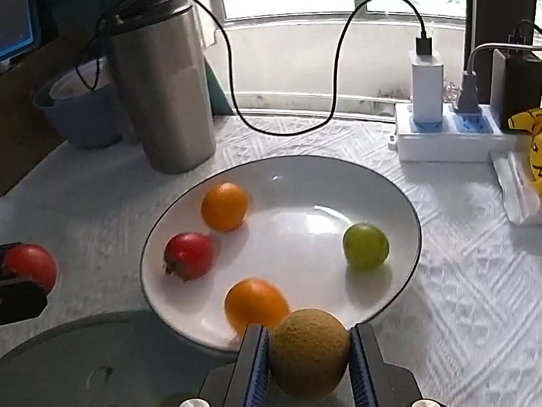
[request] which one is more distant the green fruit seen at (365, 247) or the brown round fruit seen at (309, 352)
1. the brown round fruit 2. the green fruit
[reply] 2
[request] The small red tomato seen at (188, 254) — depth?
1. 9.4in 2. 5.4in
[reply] 1
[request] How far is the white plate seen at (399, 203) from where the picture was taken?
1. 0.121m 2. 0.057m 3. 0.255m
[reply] 3
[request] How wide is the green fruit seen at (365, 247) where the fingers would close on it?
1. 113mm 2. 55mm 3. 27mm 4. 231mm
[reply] 3
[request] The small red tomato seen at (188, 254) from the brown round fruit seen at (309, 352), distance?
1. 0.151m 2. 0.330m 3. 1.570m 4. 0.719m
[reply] 1
